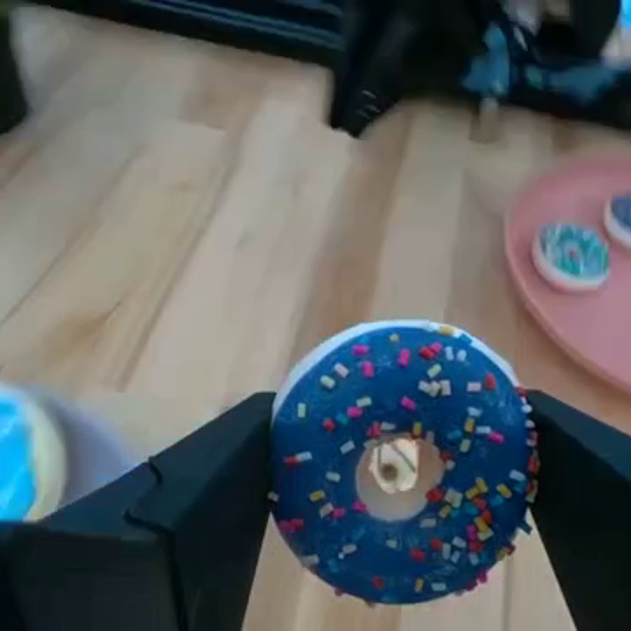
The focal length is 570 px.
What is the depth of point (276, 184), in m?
0.39
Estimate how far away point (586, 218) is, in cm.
37.7
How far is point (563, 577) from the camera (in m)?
0.09
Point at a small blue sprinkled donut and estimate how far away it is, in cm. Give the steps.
Position in the image: (402, 384)
Endpoints: (272, 461), (537, 461)
Size in pixels = 537 - 272 = 265 px
Physical size ~ 4.4 cm
Distance from the camera = focal length * physical size / size in pixels = 570 * 4.4 / 265 = 9.5 cm
